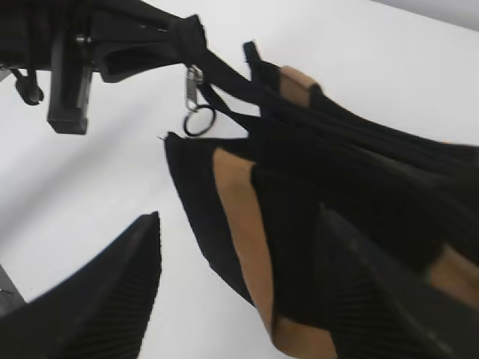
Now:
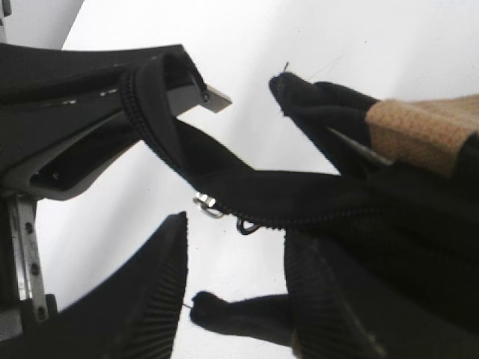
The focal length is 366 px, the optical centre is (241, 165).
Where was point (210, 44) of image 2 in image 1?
hidden
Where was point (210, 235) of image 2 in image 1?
[148, 186]
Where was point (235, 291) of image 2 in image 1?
hidden
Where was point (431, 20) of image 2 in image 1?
[336, 90]
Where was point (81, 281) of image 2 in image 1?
[18, 203]
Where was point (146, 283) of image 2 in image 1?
on the gripper
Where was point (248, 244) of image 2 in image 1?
[175, 198]
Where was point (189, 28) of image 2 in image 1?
hidden
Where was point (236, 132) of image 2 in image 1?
[193, 122]
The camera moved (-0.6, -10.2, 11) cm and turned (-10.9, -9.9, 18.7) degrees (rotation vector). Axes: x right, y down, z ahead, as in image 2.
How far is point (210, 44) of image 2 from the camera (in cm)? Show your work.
Same point in image 1: hidden, so can't triangulate
Estimated depth ≈ 39.3 cm
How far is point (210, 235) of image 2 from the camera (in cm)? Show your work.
Same point in image 1: (148, 186)
Lens distortion: small
Corrected for the turn = (148, 186) rotated by (10.9, 9.9, -18.7) degrees = (212, 135)
Shift in y = 135 − 235 = -100 px
Pixels from centre = 135 − 165 = -30 px
Depth = (focal length × move down − pixels from centre × move ahead) ÷ shift = (366 × (-10.2) − (-30) × 11) ÷ (-100) = (-3733.2 − (-330)) ÷ (-100) = -3403.2 ÷ (-100) = 34.0 cm
